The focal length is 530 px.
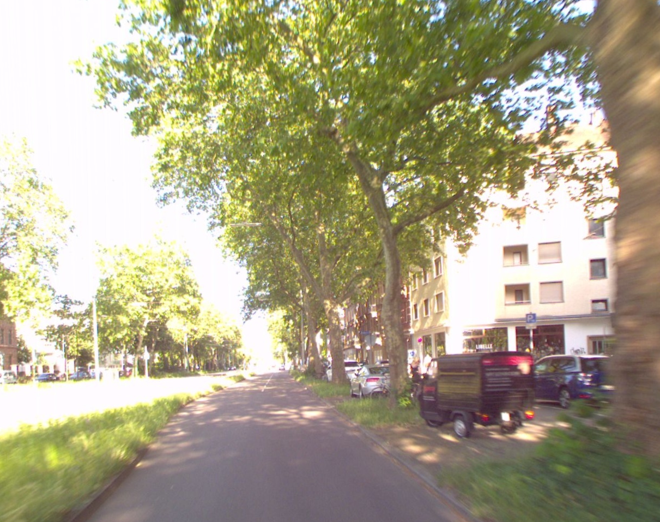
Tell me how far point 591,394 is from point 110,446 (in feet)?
19.7

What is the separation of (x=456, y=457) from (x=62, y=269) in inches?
1993

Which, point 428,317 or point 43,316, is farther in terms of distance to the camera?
point 428,317

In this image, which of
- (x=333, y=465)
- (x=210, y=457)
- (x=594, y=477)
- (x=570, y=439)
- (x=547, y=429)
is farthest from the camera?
(x=210, y=457)

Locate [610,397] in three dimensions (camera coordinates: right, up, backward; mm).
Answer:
(2443, -1203, -4824)

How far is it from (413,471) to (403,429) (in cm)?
378

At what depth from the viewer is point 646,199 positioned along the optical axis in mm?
4999

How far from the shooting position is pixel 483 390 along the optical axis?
9.44 meters

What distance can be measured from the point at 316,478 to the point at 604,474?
10.9 ft

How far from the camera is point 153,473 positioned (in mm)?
6771

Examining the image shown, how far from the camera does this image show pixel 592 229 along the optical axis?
41.5 meters

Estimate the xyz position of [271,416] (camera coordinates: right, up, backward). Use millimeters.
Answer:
(-1751, -4479, -14958)

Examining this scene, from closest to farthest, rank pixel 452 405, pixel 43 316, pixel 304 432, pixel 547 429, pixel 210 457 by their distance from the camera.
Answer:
pixel 547 429 < pixel 210 457 < pixel 452 405 < pixel 304 432 < pixel 43 316

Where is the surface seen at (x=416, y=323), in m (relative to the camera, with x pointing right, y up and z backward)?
(8.14, -6.08, -52.31)

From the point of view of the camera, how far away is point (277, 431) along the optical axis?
37.0 feet

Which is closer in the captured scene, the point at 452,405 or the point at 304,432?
the point at 452,405

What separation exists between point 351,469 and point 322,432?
4.13 meters

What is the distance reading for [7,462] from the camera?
602 centimetres

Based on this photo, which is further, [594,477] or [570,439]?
[570,439]

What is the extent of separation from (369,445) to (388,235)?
5967 mm

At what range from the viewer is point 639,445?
14.9 ft

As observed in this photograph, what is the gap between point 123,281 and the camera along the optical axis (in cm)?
6235

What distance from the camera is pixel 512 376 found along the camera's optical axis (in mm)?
9673
